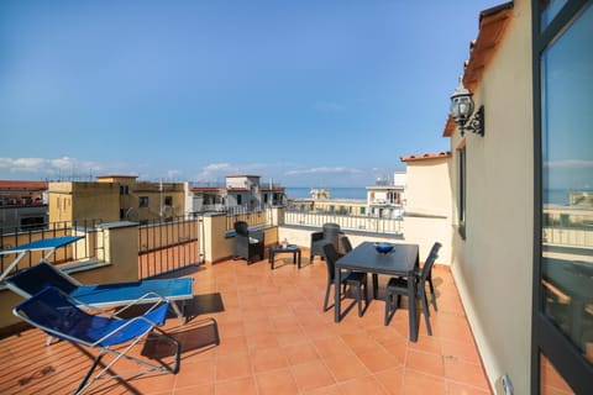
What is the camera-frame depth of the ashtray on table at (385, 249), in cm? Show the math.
Opposite edges: (375, 248), (393, 248)
True span across the view ≈ 27.0 cm
Span in pixels = 393 − 375 = 18 px
Focal length ≈ 260 px
Distance from the camera = focal length × true span / span in pixels = 260 × 27.0 / 18 = 390.0 cm
